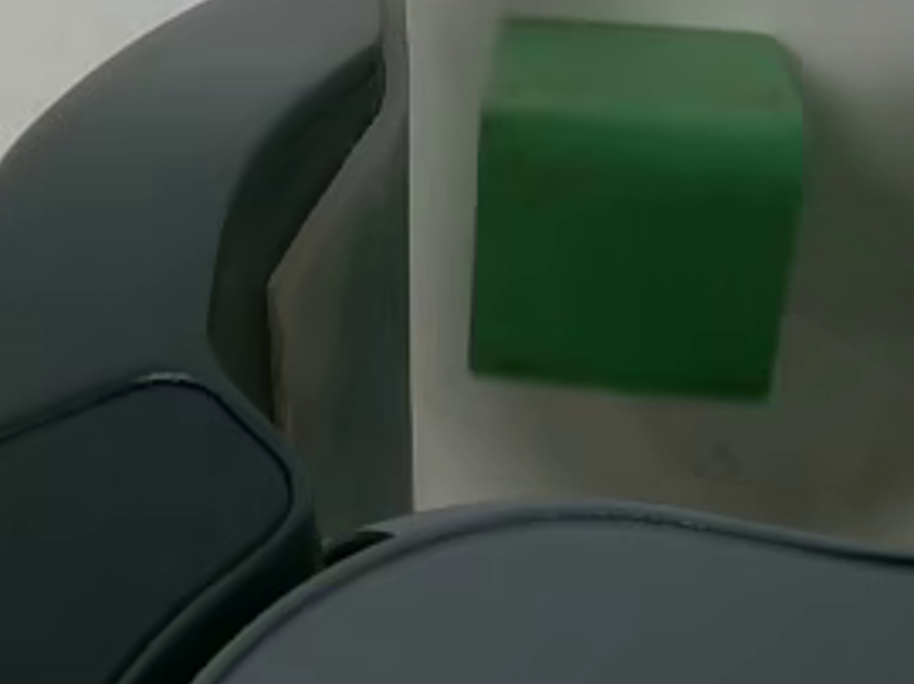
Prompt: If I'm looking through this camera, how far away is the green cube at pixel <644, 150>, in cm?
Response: 15.8

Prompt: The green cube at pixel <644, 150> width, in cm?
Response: 3.8

